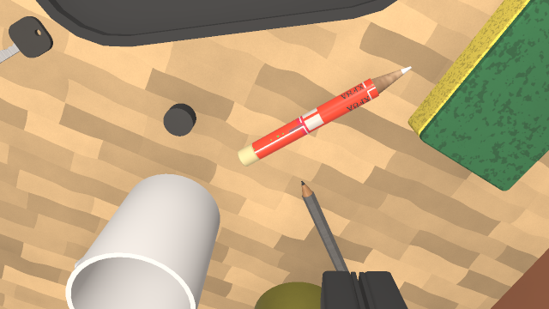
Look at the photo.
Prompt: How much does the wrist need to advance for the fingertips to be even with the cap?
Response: Estimated 16.6 cm.

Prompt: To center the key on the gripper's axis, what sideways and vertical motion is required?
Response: 18.4 cm left and 4.2 cm up, roughly.

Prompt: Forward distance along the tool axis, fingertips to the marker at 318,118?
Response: Estimated 16.2 cm.

